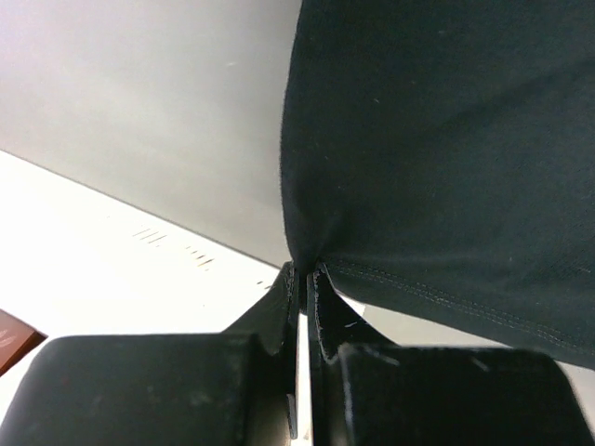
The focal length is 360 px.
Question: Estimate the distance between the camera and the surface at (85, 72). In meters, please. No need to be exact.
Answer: It's 0.16 meters away.

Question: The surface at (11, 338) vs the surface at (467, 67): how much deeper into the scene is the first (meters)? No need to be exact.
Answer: by 0.14 meters

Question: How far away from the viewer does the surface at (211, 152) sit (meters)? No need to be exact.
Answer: It's about 0.17 meters away.

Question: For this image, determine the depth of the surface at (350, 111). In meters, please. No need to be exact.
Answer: Maybe 0.11 meters.

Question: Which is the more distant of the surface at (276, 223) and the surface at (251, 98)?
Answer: The surface at (276, 223), by depth.

